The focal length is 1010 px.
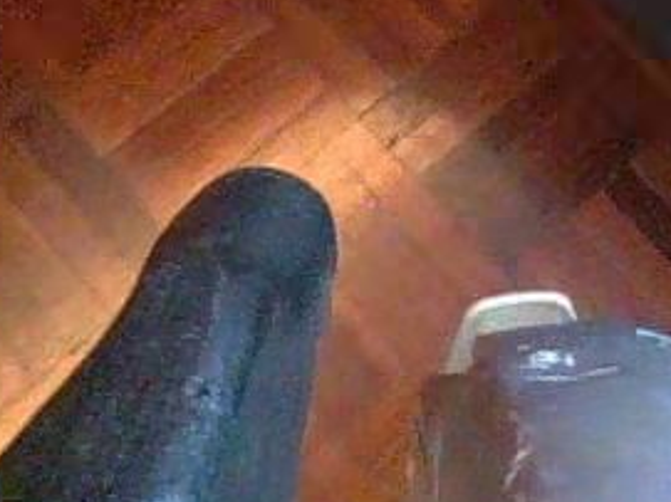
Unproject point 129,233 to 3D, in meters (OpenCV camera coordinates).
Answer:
(-0.113, -0.010, 0.575)

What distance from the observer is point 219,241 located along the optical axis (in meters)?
0.08

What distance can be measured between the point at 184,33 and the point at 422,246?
18.6 cm

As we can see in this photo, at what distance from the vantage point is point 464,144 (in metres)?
0.57

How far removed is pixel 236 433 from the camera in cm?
6.8

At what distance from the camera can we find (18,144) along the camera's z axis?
0.58 meters

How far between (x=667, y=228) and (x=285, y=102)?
231 mm

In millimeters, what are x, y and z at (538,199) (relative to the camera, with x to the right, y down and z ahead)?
(115, -29, 564)

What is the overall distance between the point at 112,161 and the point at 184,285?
20.52 inches

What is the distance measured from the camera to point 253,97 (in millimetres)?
585

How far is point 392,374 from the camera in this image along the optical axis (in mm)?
555

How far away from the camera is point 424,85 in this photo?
58.0 cm

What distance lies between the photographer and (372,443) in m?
0.55

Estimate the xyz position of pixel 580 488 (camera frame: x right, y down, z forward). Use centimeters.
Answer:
(3.9, 3.8, 15.9)

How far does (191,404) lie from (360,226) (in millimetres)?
505

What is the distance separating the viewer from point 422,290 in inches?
22.10
